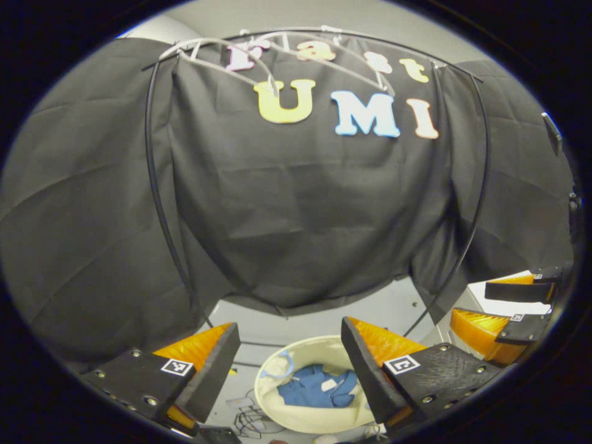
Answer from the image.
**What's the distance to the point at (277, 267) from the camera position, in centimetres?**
115.1 centimetres.

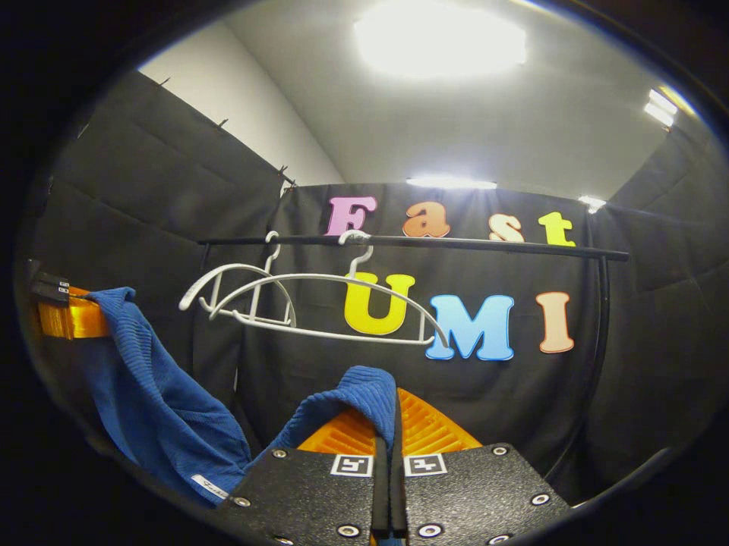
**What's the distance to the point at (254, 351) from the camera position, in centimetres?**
89.6 centimetres.

